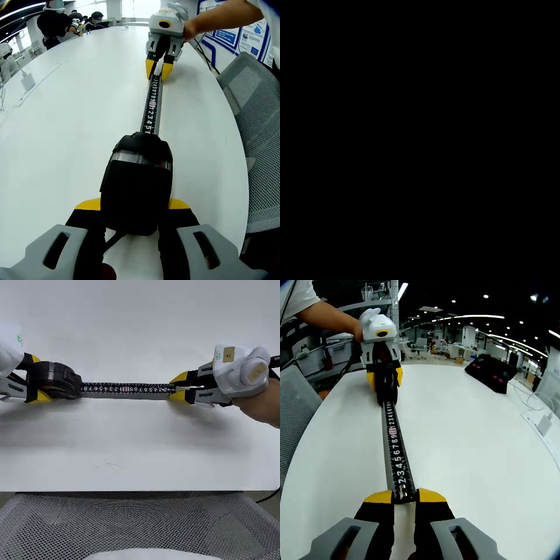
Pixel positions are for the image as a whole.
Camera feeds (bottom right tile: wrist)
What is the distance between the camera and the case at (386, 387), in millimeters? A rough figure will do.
245 mm.

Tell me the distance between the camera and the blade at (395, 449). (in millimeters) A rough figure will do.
159 mm.

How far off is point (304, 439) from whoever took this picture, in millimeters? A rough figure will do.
159 mm.

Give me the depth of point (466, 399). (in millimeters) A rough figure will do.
302 mm.

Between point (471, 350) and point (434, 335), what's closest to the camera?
Point (471, 350).

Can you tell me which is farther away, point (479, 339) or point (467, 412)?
Point (479, 339).

